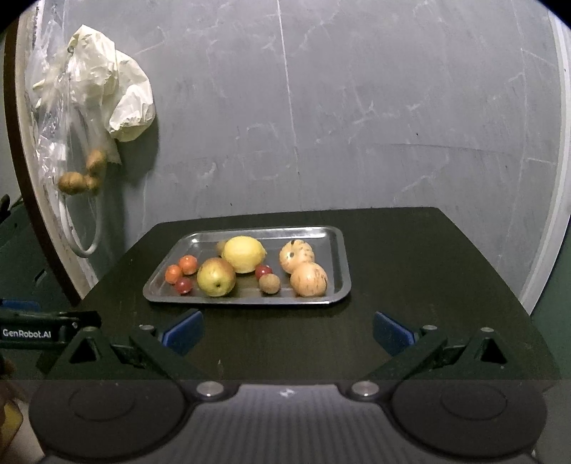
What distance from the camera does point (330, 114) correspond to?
45.7 centimetres

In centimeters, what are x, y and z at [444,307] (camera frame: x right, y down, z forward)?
(22.7, 8.3, 34.3)

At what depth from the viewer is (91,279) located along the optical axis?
63.9 cm

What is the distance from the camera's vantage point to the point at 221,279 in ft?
1.170

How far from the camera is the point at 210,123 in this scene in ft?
1.571

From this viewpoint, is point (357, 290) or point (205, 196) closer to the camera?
point (357, 290)

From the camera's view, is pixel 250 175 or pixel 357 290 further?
pixel 250 175

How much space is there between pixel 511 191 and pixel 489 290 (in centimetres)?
35.5

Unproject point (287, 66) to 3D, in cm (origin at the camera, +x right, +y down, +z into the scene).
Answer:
(-0.6, -33.8, 40.4)

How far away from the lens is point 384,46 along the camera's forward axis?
36.1cm

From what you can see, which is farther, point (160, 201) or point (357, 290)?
point (160, 201)

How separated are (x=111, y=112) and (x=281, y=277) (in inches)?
18.76

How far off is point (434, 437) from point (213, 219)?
611 millimetres

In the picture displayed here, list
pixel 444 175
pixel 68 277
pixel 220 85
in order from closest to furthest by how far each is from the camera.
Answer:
pixel 220 85 < pixel 444 175 < pixel 68 277

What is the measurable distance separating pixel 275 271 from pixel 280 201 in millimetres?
204

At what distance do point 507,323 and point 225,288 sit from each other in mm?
424

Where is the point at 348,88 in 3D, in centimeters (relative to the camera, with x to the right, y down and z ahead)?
(10.8, -30.2, 42.3)

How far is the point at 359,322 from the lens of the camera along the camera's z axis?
1.146 feet

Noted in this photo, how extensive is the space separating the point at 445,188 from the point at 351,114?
0.902ft

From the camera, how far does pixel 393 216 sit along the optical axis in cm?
53.0

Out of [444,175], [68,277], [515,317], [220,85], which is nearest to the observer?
[515,317]

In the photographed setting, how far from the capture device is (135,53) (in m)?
0.371

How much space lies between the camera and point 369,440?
0.039 m
